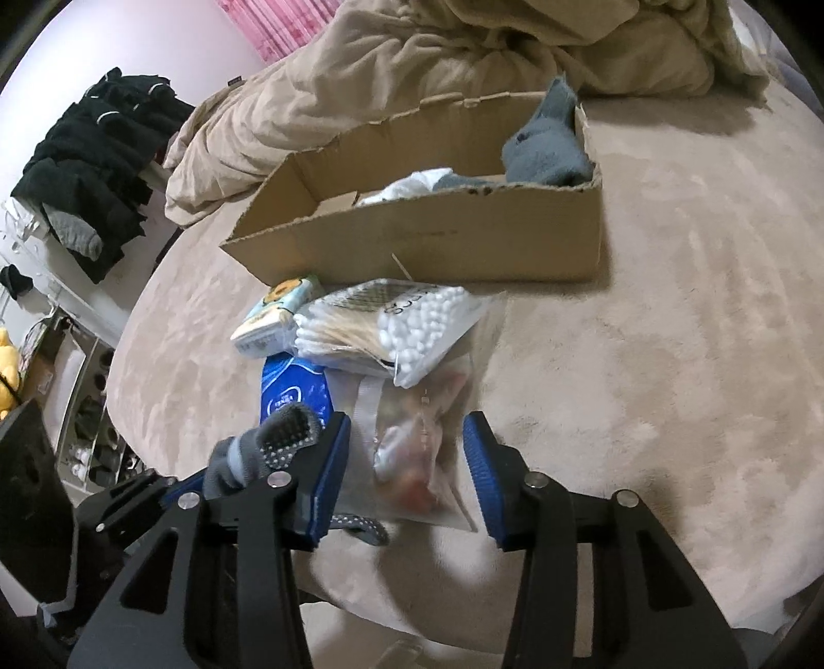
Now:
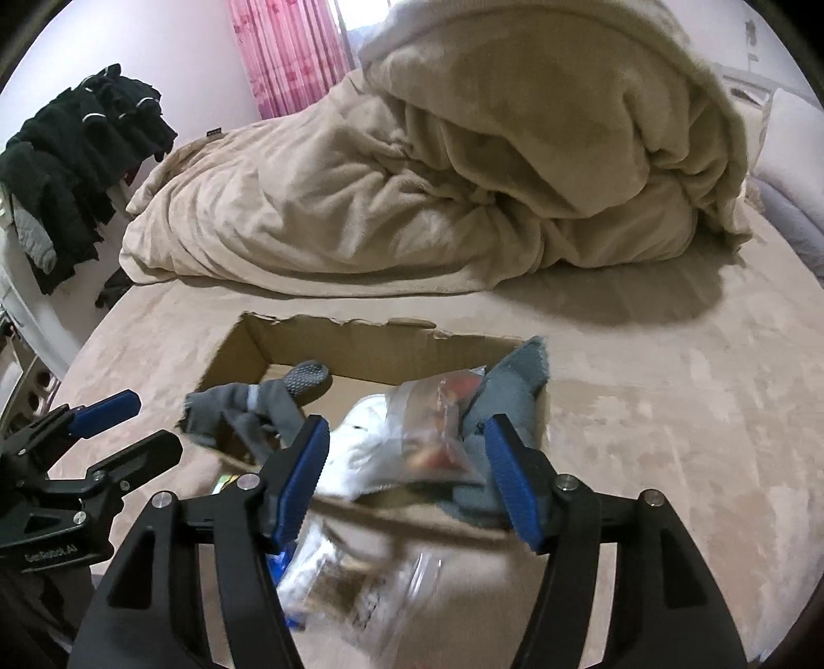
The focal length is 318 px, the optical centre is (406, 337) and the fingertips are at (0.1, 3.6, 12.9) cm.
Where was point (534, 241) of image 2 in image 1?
[550, 66]
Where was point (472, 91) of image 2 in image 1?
out of view
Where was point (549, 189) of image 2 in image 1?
[547, 20]
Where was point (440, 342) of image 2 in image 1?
[472, 111]
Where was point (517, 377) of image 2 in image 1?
[550, 118]
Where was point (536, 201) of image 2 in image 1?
[540, 32]
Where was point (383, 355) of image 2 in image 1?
[424, 144]
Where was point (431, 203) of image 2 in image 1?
[449, 53]
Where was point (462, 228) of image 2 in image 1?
[482, 67]
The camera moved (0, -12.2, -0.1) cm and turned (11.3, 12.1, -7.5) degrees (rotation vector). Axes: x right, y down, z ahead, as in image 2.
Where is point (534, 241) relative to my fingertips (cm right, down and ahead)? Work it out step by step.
Match in image 1: (550, 66)
Lens distortion: too large to triangulate
Estimated depth ~ 30.6 cm
Right of the camera ~ 13.5 cm
Down from the camera ~ -10.2 cm
Offset = (right, down, depth) - fingertips = (13.5, -10.2, 30.6) - (0.1, 3.6, 12.9) = (13.4, -13.8, 17.7) cm
Between the fingers? no
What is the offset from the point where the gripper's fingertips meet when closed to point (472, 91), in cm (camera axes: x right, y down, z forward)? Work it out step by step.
Match in image 1: out of view, so can't triangulate
Estimated depth ~ 18.1 cm
Right of the camera ~ 4.9 cm
Down from the camera ~ -18.4 cm
Offset = (right, down, depth) - fingertips = (4.9, -18.4, 18.1) - (0.1, 3.6, 12.9) = (4.8, -22.0, 5.2) cm
Between the fingers? no
